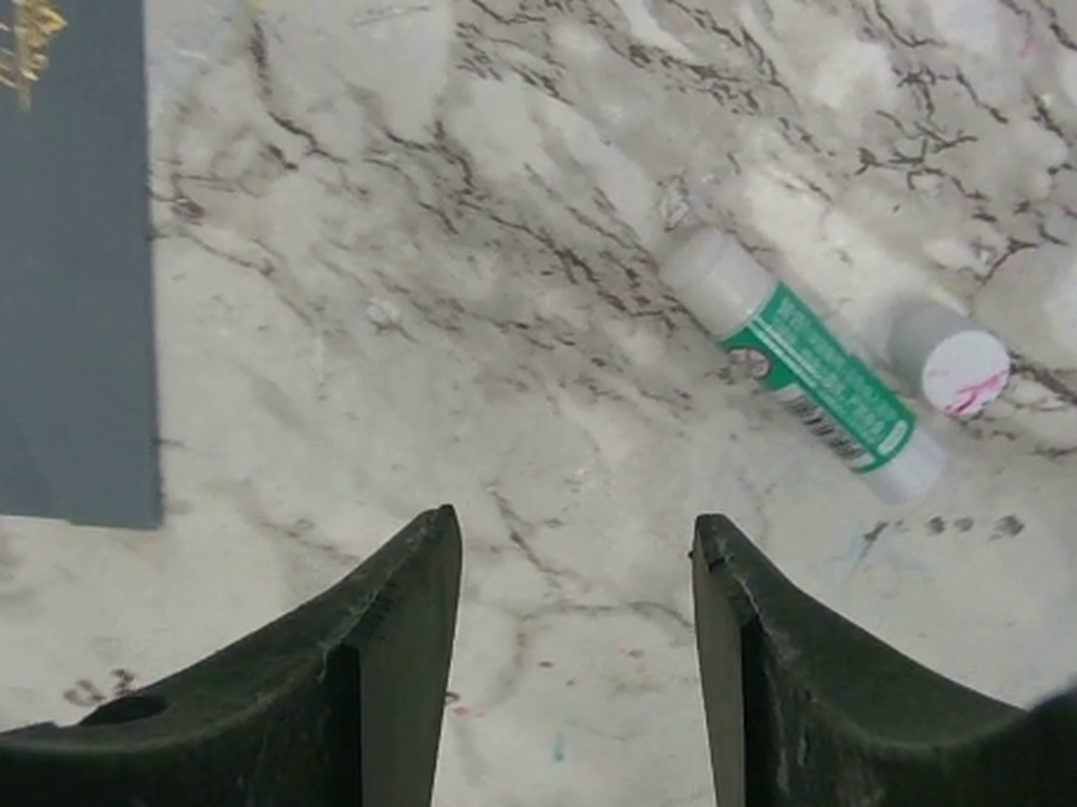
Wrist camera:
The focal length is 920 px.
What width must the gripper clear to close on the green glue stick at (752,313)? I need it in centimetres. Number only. 1.8
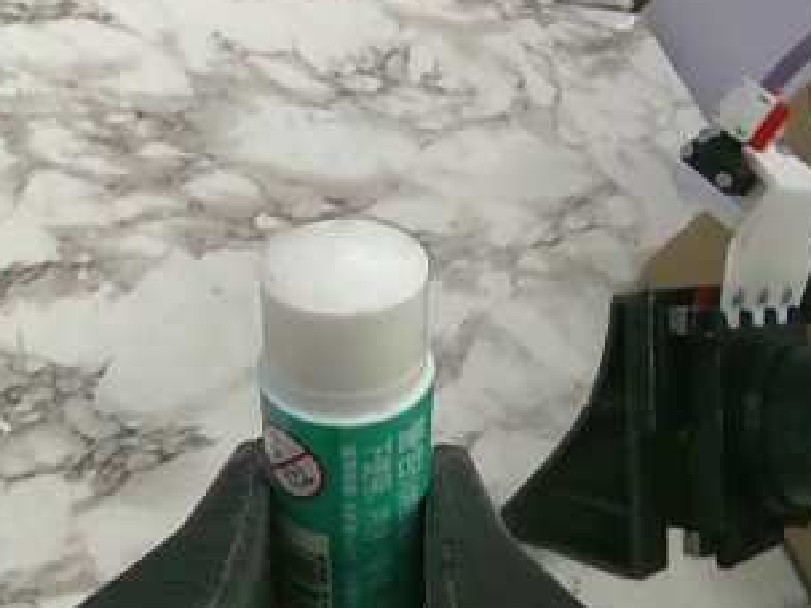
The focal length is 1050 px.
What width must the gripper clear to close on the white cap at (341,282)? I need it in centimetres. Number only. 1.7
